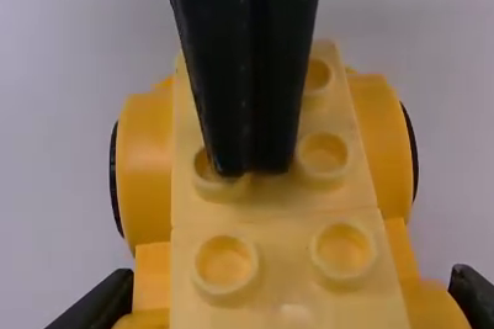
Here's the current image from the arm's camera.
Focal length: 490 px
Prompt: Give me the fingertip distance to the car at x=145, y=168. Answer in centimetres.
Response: around 4 centimetres

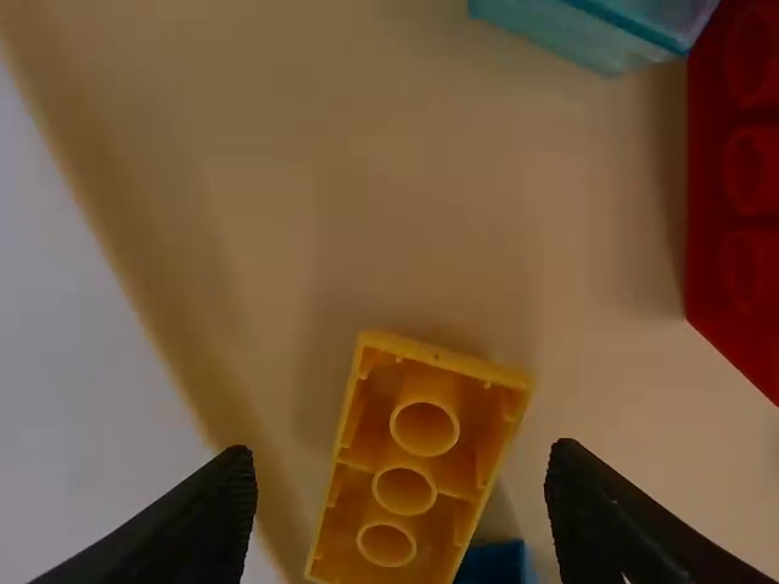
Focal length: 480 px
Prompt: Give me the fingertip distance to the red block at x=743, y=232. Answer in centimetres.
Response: around 7 centimetres

